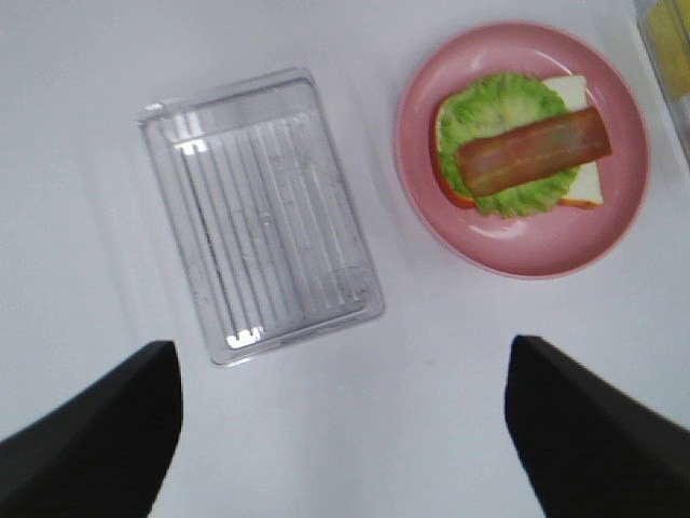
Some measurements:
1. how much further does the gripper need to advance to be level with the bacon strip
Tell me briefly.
Roughly 0.319 m.
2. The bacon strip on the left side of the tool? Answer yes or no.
no
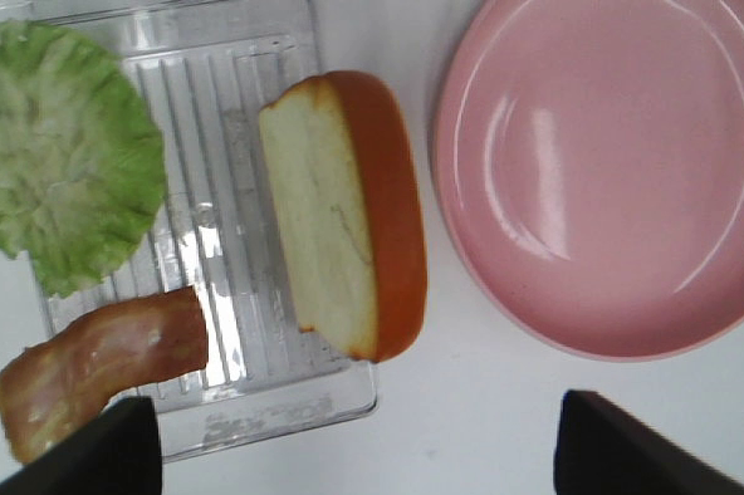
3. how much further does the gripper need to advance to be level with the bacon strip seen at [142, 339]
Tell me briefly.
Roughly 0.175 m.
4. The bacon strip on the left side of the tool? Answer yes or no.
yes
